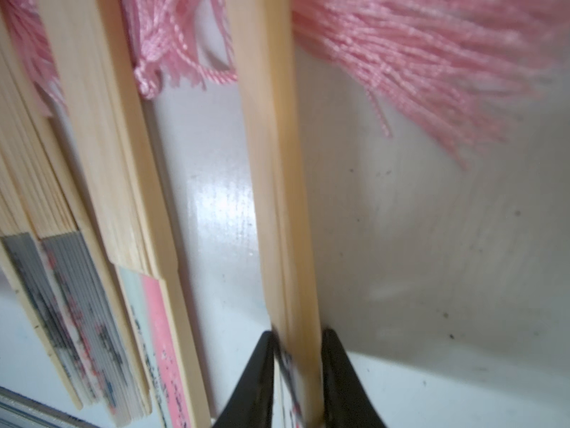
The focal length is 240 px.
**Question:** nearer the camera? the point at column 491, row 359 or the point at column 27, row 309
**Answer:** the point at column 491, row 359

**Question:** In this picture, how far from the camera is the point at column 412, row 32?
**Answer:** 5.5 centimetres

**Question:** Depth check: is the point at column 425, row 145 in front of the point at column 43, row 213 from the camera's point of view?
**Answer:** yes

**Question:** What depth does the camera see the point at column 436, row 341 at?
**Answer:** 8.5 centimetres

